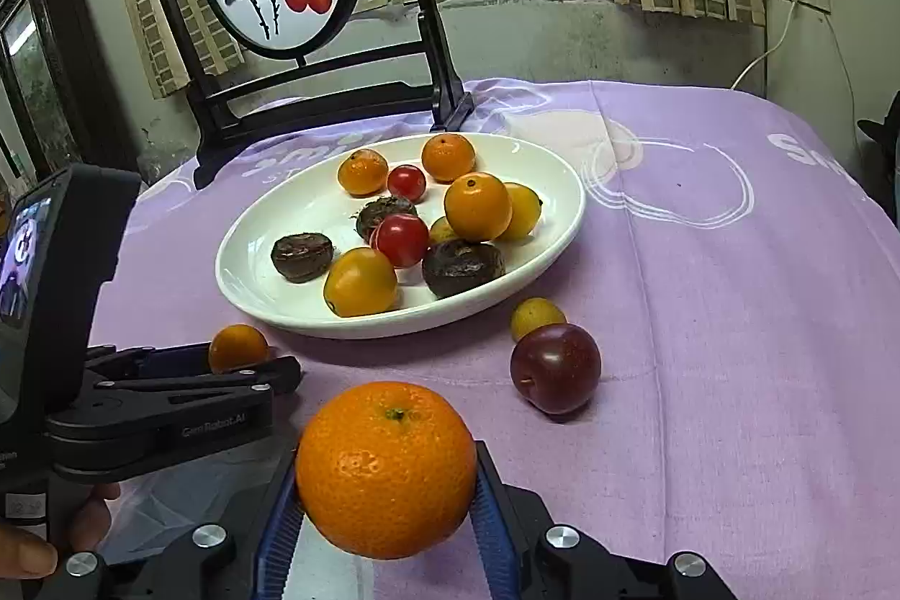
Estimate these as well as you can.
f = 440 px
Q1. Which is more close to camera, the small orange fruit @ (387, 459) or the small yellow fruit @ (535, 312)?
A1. small orange fruit

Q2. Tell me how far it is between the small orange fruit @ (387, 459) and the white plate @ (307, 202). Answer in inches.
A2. 12.6

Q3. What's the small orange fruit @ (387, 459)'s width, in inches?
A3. 1.7

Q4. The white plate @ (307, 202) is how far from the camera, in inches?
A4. 14.6

